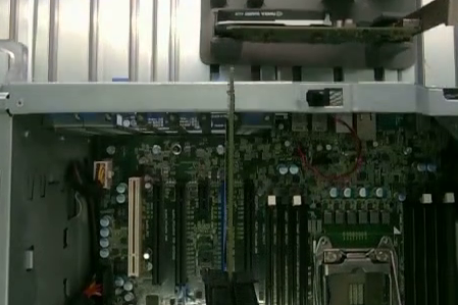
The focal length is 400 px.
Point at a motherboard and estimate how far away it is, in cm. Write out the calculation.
Position in the image: (308, 222)
Endpoints: (98, 208), (402, 225)
Apparent size = sqrt((402 - 98)**2 + (225 - 208)**2) = 304 px
Actual size ~ 27.5 cm
Distance from the camera = focal length * actual size / apparent size = 400 * 27.5 / 304 = 36.2 cm
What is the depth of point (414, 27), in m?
0.308
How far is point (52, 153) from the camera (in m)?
0.277
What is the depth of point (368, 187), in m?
0.362
